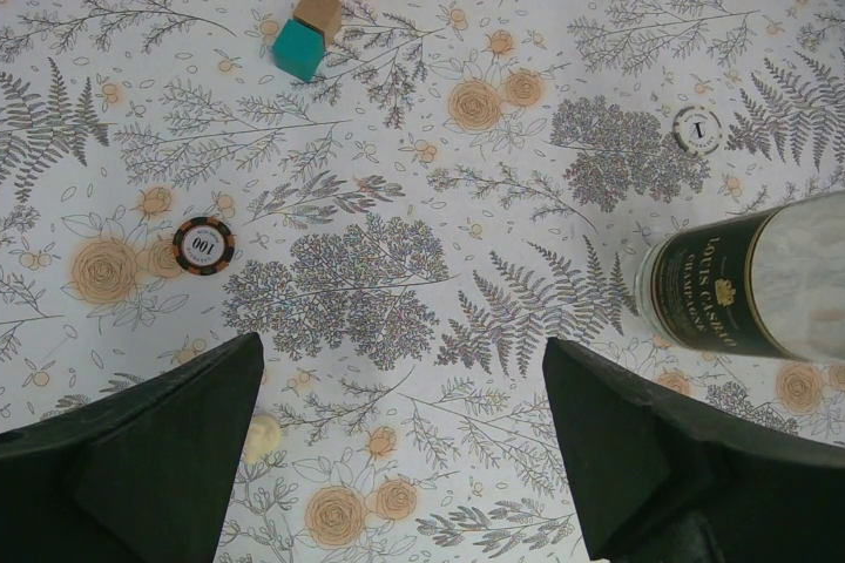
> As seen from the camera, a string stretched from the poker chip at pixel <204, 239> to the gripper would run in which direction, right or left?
Right.
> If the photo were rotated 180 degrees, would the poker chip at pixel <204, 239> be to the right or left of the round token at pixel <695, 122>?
Right.
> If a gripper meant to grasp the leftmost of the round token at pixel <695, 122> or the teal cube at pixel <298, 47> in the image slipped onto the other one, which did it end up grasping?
The round token.
